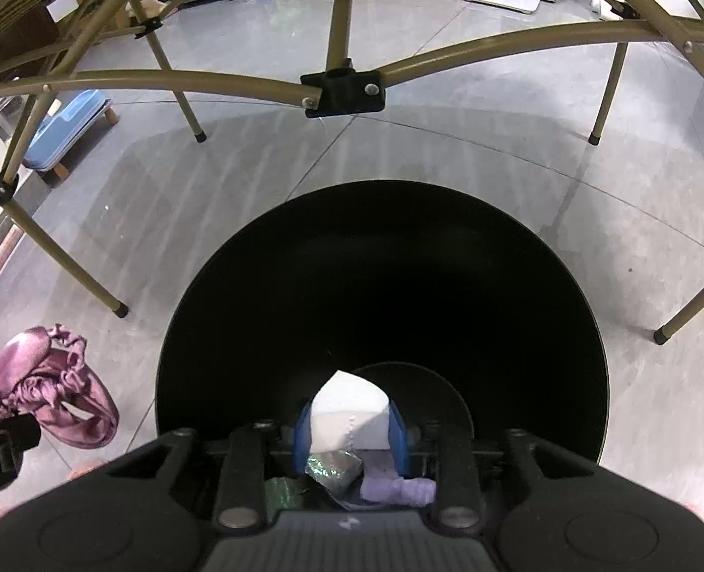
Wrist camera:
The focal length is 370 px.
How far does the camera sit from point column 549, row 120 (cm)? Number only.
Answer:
65.5
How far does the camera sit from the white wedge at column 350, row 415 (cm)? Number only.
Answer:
13.1
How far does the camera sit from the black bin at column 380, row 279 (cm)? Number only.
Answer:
28.2
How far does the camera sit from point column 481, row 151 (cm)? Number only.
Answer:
61.6
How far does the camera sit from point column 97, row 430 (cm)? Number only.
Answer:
15.6
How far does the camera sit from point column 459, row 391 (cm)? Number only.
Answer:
40.5
